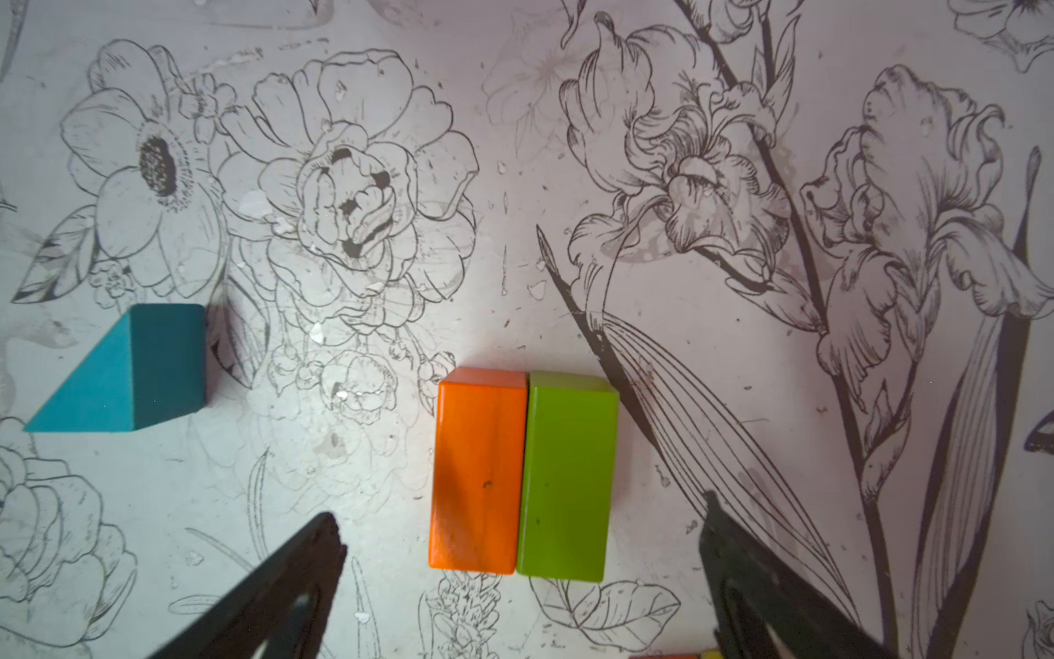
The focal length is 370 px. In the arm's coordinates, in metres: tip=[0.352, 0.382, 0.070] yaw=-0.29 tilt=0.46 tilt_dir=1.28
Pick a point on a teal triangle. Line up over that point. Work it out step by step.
Teal triangle: at (125, 371)
Spot straight below the gripper: (520, 484)
Error right in the image ≈ -0.133 m
Error up in the image ≈ 0.033 m
Image right, in the arm's axes = (cos(yaw), sin(yaw)) = (cos(-0.29), sin(-0.29)) = (0.958, -0.286)
Image up, in the arm's axes = (-sin(yaw), cos(yaw)) = (0.286, 0.958)
Move = error right * image right + error up * image up = -0.133 * (0.958, -0.286) + 0.033 * (0.286, 0.958) = (-0.118, 0.070) m
New position = tip + move = (0.352, 0.382) + (-0.118, 0.070) = (0.234, 0.452) m
Length of the move = sqrt((-0.118)^2 + 0.070^2) = 0.137 m
Lined up before moving (within 0.02 m)? 0.137 >= 0.02, so no
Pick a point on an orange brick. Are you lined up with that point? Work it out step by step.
Orange brick: at (477, 466)
Spot straight below the gripper: (520, 484)
Error right in the image ≈ -0.014 m
Error up in the image ≈ 0.005 m
Image right, in the arm's axes = (cos(yaw), sin(yaw)) = (cos(-0.29), sin(-0.29)) = (0.958, -0.286)
Image up, in the arm's axes = (-sin(yaw), cos(yaw)) = (0.286, 0.958)
Move = error right * image right + error up * image up = -0.014 * (0.958, -0.286) + 0.005 * (0.286, 0.958) = (-0.012, 0.009) m
New position = tip + move = (0.352, 0.382) + (-0.012, 0.009) = (0.340, 0.391) m
Length of the move = sqrt((-0.012)^2 + 0.009^2) = 0.015 m
Lined up (within 0.02 m)? 0.015 < 0.02, so yes
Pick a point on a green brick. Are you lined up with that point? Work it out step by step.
Green brick: at (567, 475)
Spot straight below the gripper: (520, 484)
Error right in the image ≈ 0.016 m
Error up in the image ≈ 0.003 m
Image right, in the arm's axes = (cos(yaw), sin(yaw)) = (cos(-0.29), sin(-0.29)) = (0.958, -0.286)
Image up, in the arm's axes = (-sin(yaw), cos(yaw)) = (0.286, 0.958)
Move = error right * image right + error up * image up = 0.016 * (0.958, -0.286) + 0.003 * (0.286, 0.958) = (0.016, -0.002) m
New position = tip + move = (0.352, 0.382) + (0.016, -0.002) = (0.368, 0.380) m
Length of the move = sqrt(0.016^2 + (-0.002)^2) = 0.016 m
Lined up (within 0.02 m)? 0.016 < 0.02, so yes
